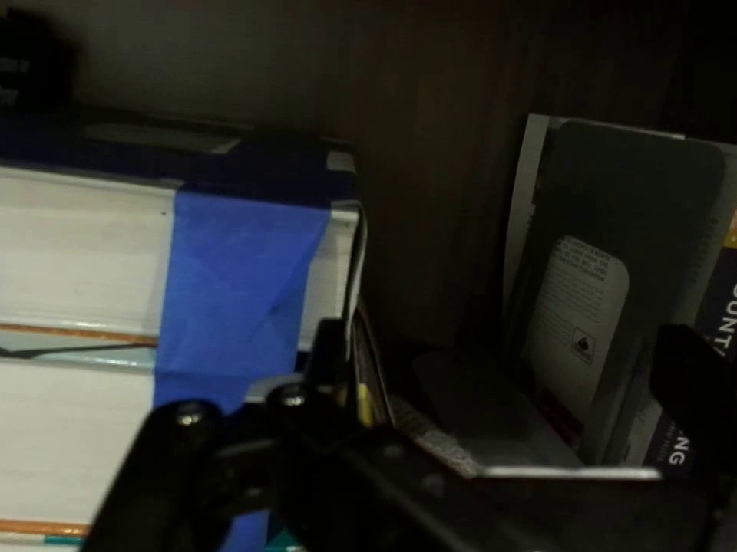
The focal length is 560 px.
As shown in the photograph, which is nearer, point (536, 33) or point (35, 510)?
point (35, 510)

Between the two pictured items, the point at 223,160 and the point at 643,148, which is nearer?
the point at 223,160

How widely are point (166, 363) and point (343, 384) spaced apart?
90 mm

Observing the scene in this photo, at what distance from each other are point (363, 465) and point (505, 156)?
1.348 feet

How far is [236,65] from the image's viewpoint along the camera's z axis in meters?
0.424

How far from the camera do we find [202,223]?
0.196 metres

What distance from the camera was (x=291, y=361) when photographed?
0.201m

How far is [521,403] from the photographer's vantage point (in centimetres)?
41.0

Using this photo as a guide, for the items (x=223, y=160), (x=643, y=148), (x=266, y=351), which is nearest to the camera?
(x=266, y=351)

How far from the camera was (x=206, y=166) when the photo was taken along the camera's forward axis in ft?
0.794

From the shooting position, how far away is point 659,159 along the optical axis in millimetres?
308

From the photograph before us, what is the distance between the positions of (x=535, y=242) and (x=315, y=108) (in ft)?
0.650

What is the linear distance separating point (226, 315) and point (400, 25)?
314mm

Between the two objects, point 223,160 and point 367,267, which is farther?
point 367,267

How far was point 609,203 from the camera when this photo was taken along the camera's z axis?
347 mm

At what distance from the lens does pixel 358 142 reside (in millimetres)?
447

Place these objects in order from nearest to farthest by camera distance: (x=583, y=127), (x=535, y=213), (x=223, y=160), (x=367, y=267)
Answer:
1. (x=223, y=160)
2. (x=583, y=127)
3. (x=535, y=213)
4. (x=367, y=267)

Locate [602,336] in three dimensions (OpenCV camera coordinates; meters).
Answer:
(0.151, 0.039, 0.356)

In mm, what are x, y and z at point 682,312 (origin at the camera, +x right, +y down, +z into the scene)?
(173, 20, 302)

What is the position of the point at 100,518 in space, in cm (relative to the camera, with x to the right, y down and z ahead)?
(-3.8, 3.5, 8.3)

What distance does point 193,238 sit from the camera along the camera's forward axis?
0.196 meters

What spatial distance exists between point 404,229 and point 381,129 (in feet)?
0.275

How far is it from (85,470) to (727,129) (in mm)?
422
